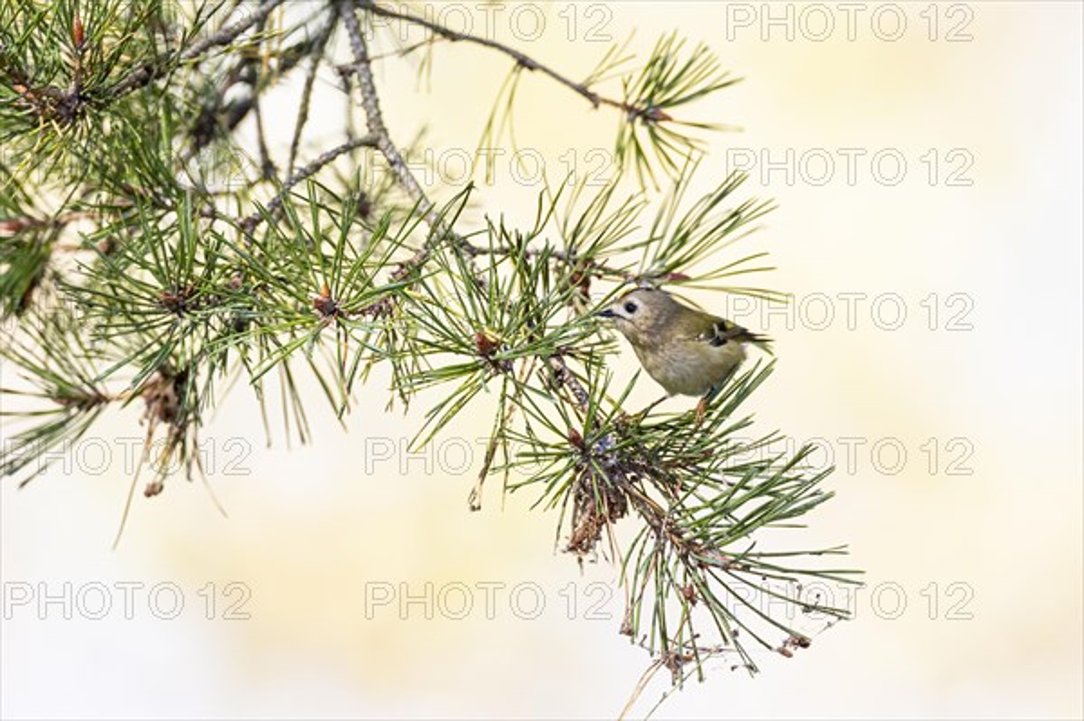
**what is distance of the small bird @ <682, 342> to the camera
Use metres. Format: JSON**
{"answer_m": 0.90}

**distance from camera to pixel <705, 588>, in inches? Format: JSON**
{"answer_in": 28}

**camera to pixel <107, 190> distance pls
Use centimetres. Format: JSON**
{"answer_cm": 78}

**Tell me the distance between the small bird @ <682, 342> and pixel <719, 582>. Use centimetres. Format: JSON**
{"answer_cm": 21}

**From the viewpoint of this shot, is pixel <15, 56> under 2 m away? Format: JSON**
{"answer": true}

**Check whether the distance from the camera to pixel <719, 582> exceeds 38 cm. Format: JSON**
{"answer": true}

